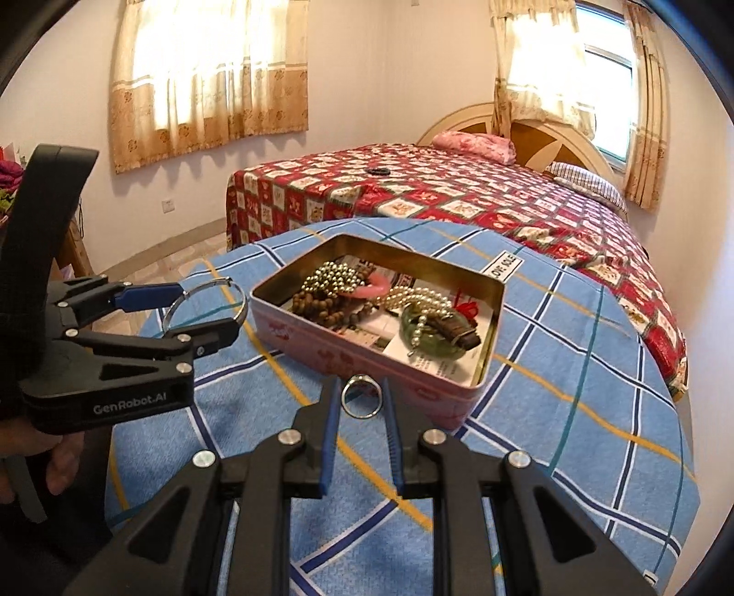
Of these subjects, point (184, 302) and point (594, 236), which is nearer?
point (184, 302)

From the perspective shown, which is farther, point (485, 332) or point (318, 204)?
point (318, 204)

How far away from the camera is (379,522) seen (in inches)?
5.15

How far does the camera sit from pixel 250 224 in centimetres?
108.9

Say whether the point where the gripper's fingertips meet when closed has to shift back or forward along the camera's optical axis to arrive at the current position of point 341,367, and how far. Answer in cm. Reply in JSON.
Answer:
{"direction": "forward", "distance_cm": 7.3}

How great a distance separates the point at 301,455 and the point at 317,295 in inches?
7.81

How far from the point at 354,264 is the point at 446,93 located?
2516mm

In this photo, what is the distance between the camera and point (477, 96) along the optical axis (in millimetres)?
1668

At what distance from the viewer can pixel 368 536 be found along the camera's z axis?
0.404 ft

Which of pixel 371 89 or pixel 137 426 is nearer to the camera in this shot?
pixel 137 426

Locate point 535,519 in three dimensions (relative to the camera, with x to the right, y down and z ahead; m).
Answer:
(0.040, 0.046, 0.040)

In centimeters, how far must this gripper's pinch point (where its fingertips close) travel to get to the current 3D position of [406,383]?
5.7

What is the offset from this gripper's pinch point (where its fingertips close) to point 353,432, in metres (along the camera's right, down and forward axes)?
(-0.004, 0.046, 0.052)

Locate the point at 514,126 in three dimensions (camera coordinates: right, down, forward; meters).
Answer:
(1.229, -1.467, 1.602)

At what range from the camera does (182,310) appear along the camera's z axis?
0.250 meters

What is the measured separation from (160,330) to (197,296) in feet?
0.194

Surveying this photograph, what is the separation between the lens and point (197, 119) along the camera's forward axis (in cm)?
124.8

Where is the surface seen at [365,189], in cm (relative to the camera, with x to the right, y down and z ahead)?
(1.9, -30.6, 65.0)

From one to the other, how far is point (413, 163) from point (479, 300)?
3.457 ft

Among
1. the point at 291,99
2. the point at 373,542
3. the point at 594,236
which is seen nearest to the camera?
the point at 373,542

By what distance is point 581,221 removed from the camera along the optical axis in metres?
0.687

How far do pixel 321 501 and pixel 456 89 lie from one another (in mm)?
2739

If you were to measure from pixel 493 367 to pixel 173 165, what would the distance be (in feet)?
6.645

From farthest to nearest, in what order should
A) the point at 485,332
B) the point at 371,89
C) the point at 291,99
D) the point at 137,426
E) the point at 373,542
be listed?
the point at 371,89
the point at 291,99
the point at 485,332
the point at 137,426
the point at 373,542

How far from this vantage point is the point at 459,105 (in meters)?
1.816

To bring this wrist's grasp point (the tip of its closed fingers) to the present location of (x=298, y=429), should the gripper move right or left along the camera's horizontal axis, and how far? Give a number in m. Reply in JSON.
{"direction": "left", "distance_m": 0.020}

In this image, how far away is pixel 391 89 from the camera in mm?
2136
